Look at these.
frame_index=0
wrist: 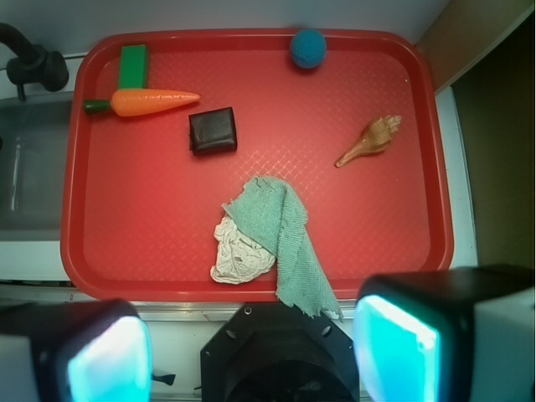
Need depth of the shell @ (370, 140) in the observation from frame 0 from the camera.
11.9 inches
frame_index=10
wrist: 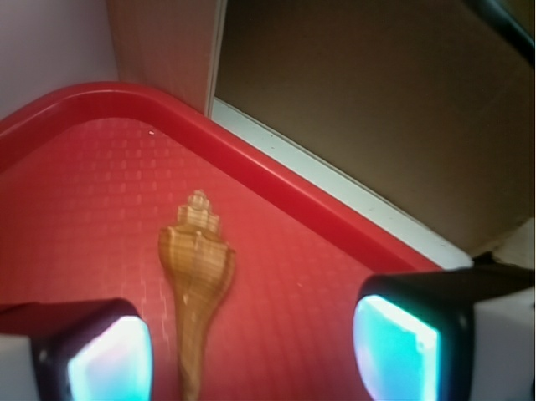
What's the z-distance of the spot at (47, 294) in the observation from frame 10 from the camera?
4.9 inches
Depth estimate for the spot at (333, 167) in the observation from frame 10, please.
8.0 inches
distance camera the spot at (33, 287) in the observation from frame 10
4.9 inches
